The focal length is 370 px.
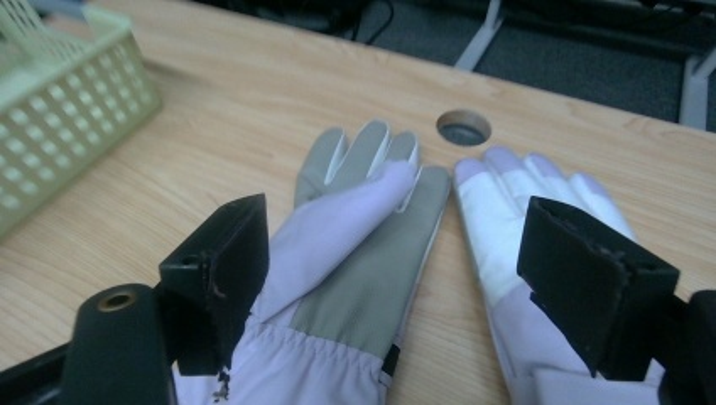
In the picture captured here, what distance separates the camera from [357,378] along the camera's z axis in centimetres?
18.9

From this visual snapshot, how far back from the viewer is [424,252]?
24.5cm

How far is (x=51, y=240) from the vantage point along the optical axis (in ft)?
0.905

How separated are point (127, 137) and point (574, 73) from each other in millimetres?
1470

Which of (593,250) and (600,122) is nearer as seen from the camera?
(593,250)

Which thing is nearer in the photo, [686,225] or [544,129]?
[686,225]

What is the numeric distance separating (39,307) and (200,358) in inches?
10.15

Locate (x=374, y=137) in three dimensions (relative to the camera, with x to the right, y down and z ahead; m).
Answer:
(0.014, -0.053, 0.303)

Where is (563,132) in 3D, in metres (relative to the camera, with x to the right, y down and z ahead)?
(0.188, -0.064, 0.334)

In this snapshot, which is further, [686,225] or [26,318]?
[686,225]

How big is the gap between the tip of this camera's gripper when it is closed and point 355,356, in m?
0.114

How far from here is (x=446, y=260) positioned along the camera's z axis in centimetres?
25.9

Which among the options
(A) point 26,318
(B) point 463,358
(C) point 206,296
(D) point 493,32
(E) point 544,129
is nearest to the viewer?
(C) point 206,296

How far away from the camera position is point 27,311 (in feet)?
0.801

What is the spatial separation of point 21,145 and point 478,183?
330 mm

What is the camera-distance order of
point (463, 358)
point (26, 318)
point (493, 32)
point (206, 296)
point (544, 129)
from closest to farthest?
point (206, 296), point (463, 358), point (26, 318), point (544, 129), point (493, 32)

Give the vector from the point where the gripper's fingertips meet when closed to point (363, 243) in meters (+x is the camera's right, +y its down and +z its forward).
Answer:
(-0.005, 0.021, 0.126)

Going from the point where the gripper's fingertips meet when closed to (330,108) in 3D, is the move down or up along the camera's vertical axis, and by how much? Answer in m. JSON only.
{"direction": "up", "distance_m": 0.098}

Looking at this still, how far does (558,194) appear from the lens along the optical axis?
0.248m

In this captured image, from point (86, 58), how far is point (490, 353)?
356 millimetres

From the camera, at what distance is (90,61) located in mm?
284

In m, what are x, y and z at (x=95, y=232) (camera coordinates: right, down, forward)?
(-0.201, 0.023, 0.280)

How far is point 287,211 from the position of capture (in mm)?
288

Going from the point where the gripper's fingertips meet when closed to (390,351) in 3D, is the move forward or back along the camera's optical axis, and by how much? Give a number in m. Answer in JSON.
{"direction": "forward", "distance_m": 0.090}

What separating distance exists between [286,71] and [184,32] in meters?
0.156

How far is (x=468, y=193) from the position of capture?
262mm

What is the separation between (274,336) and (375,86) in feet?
0.886
